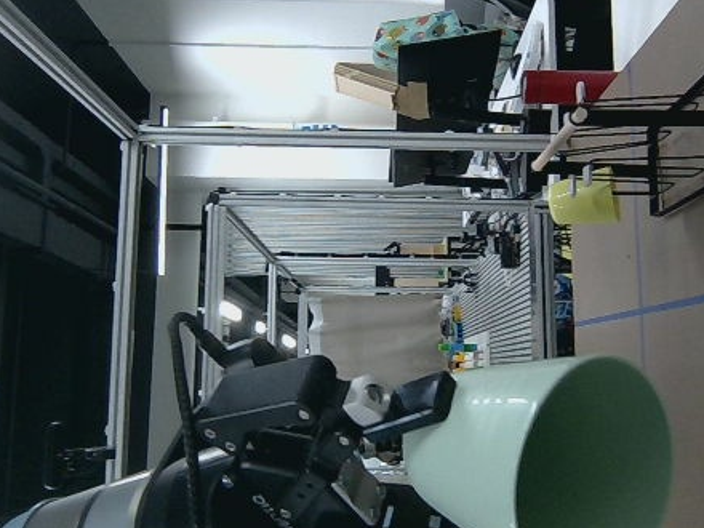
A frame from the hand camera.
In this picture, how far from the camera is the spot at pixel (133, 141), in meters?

1.483

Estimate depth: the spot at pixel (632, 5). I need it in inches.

46.4

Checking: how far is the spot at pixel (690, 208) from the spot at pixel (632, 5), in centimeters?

45.4

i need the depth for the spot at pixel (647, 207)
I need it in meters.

1.036

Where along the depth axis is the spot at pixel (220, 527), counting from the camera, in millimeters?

393

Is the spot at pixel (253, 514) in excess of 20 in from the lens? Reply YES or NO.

NO.

